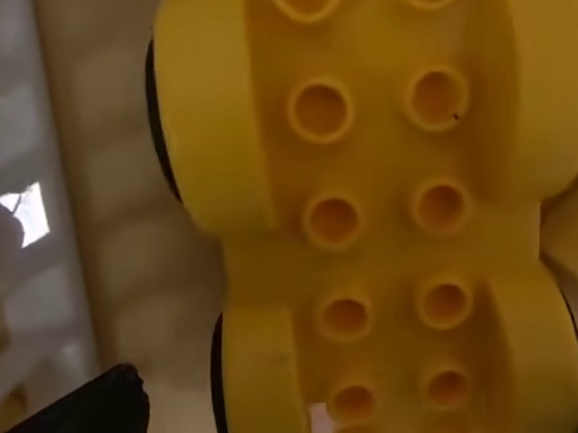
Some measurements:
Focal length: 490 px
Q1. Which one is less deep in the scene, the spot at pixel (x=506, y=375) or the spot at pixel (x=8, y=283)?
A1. spot at pixel (x=506, y=375)

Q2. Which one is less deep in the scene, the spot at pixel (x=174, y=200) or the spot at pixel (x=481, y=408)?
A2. spot at pixel (x=481, y=408)

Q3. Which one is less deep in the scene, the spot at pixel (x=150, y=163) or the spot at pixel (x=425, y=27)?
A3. spot at pixel (x=425, y=27)

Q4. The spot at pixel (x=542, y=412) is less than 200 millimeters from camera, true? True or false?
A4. True

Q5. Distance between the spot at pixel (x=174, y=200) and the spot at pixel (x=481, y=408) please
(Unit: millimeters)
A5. 66

